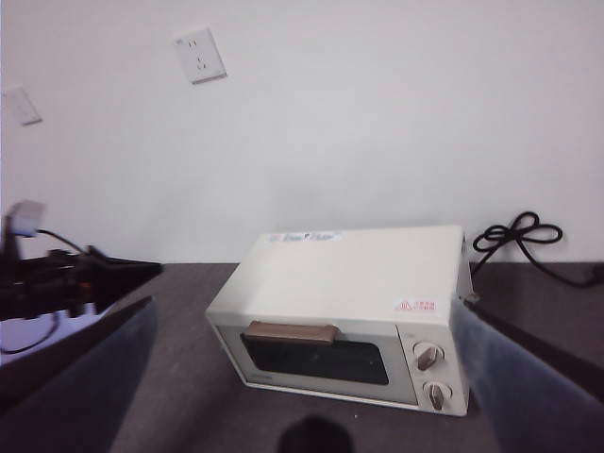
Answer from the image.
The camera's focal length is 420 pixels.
(1) Teleop check — nudging the hand 56 centimeters forward, would it still be short of the oven?
A: Yes B: No
Solution: B: No
(2) Give the horizontal offset in the image from the fingertips to the oven.
A: left 5 centimeters B: right 5 centimeters
Solution: B: right 5 centimeters
(3) To center the gripper's aim on the oven, which vertical direction in the camera picture?
A: down B: up
Solution: A: down
